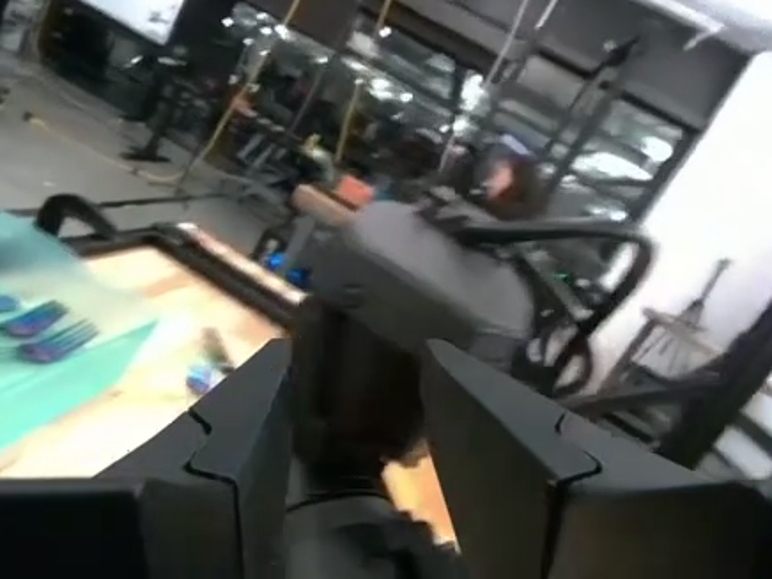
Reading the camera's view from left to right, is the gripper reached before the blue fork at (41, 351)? no
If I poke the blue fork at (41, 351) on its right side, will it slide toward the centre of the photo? no
